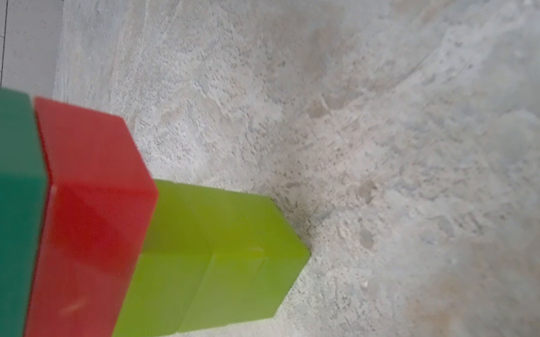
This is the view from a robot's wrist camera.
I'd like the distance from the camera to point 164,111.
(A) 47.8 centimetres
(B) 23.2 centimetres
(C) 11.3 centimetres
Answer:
B
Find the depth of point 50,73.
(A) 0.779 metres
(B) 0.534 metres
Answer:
B
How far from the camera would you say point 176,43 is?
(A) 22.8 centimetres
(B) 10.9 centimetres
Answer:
A
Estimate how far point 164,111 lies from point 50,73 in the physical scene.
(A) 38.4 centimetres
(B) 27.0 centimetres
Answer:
A
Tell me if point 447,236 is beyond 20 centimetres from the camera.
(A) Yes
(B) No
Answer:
B
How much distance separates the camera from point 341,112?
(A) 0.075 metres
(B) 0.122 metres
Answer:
B
